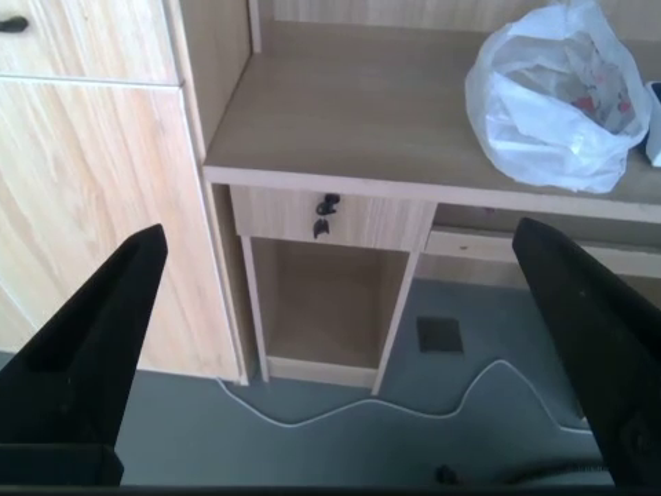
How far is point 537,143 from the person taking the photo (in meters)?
0.524

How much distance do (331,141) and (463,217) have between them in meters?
0.210

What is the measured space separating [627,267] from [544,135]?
0.268m

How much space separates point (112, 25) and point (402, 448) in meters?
0.899

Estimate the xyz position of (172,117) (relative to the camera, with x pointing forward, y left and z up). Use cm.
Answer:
(50.4, 18.0, 14.7)

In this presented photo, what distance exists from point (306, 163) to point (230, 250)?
0.214 meters

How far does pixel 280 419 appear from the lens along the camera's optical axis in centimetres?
96.7

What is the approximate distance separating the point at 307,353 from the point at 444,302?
0.410 meters

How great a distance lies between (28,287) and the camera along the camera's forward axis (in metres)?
0.747

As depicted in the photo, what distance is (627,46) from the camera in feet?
2.678

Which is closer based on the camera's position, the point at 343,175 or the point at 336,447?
the point at 343,175

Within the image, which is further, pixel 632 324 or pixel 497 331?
pixel 497 331

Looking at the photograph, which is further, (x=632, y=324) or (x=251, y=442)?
(x=251, y=442)

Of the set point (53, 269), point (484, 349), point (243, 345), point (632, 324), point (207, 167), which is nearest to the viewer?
point (632, 324)

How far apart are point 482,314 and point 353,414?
1.383ft

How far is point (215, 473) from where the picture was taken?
890 mm

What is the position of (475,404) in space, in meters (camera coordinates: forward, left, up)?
(1.024, -0.317, -0.346)

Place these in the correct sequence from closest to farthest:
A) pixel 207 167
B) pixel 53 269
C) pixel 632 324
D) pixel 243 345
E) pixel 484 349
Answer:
pixel 632 324 < pixel 207 167 < pixel 53 269 < pixel 243 345 < pixel 484 349

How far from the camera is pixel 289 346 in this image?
96.6cm

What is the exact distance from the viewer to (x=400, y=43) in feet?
2.556

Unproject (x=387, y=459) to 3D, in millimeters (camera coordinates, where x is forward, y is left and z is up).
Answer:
(937, -115, -435)

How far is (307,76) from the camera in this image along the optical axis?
0.700 m

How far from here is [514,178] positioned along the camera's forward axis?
563 mm
